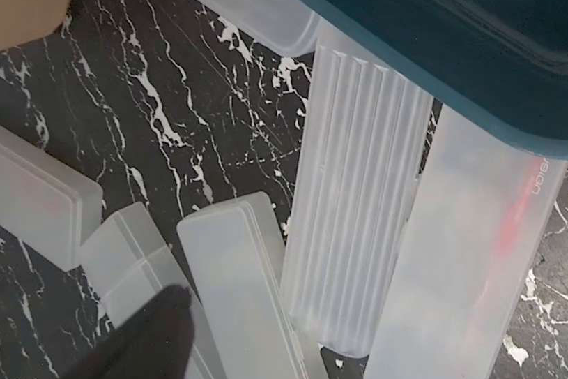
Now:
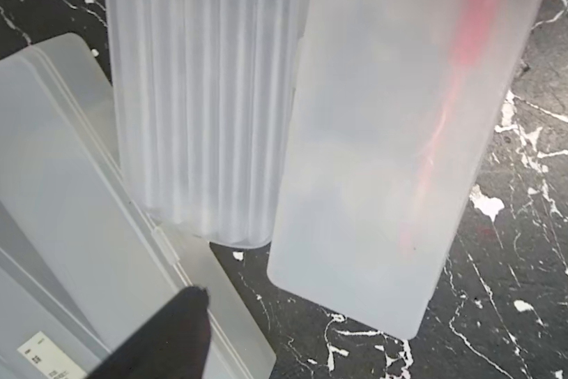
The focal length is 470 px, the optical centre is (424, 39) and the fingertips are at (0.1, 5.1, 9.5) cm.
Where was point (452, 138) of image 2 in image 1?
[491, 301]
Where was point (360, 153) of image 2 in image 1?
[432, 300]
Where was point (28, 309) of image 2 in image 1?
out of view
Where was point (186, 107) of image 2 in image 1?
[328, 251]
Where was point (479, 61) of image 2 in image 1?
[508, 256]
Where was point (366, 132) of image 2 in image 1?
[437, 287]
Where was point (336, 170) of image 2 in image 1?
[416, 310]
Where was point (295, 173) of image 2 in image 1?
[390, 308]
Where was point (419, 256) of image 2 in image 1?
out of view
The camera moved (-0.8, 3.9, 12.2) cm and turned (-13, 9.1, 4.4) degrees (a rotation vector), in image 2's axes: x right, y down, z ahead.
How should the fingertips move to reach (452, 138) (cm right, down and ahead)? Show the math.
Same point in image 1: (491, 301)
Lens distortion: small, but non-square pixels can throw off triangulation
Estimated depth ~ 17.1 cm
Right of the camera ~ 1.0 cm
Down from the camera ~ 3.3 cm
From the fingertips = (right, down, depth) - fingertips = (1.0, 3.3, 17.1) - (0.1, 5.1, 9.5) = (0.9, -1.8, 7.6) cm
Between the fingers? no
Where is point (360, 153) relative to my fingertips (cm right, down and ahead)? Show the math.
Same point in image 1: (432, 300)
Lens distortion: small, but non-square pixels can throw off triangulation
Estimated depth ~ 18.1 cm
Right of the camera ~ -2.5 cm
Down from the camera ~ 4.1 cm
From the fingertips = (right, down, depth) - fingertips = (-2.5, 4.1, 18.1) - (0.1, 5.1, 9.5) = (-2.6, -1.0, 8.6) cm
Between the fingers? no
